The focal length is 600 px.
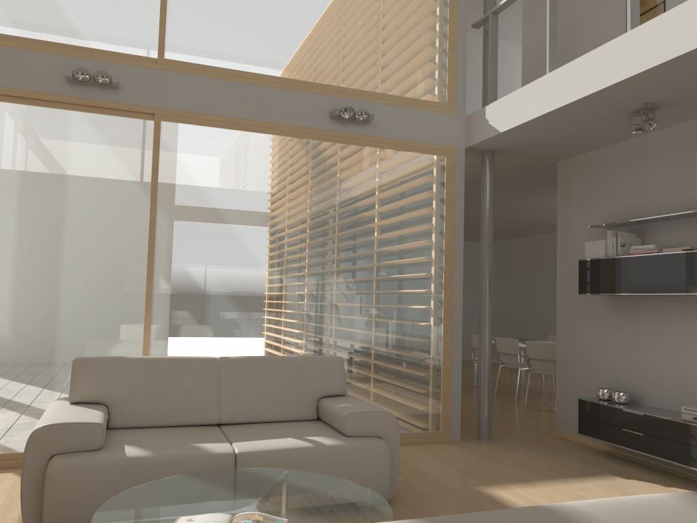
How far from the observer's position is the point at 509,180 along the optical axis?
7.07m

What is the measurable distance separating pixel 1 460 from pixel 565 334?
4.86m

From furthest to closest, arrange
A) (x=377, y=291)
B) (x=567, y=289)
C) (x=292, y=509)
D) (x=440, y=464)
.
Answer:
(x=567, y=289) → (x=377, y=291) → (x=440, y=464) → (x=292, y=509)

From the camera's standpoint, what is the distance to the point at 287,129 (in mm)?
5067

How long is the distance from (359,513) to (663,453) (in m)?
2.97

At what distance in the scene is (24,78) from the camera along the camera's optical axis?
14.4ft

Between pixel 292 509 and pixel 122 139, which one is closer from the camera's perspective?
pixel 292 509

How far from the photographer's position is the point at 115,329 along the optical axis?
4541 millimetres

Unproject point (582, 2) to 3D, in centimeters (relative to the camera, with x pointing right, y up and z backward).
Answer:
(227, 251, -585)

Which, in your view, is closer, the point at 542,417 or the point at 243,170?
the point at 243,170

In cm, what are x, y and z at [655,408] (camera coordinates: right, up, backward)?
(243, -116, -478)

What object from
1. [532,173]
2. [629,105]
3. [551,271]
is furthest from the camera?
[551,271]

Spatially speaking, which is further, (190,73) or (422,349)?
(422,349)

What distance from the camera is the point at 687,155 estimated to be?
467cm

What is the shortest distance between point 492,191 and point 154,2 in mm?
3328

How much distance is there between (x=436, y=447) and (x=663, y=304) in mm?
2198

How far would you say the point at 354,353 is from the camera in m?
5.17

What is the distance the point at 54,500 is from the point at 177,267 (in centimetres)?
209

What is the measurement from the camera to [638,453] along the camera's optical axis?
4.96 metres

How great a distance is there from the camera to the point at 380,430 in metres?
3.68

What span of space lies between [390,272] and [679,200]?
2.37m

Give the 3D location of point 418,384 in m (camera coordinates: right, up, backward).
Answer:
(0.62, -1.09, -5.37)

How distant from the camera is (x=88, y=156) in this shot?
179 inches
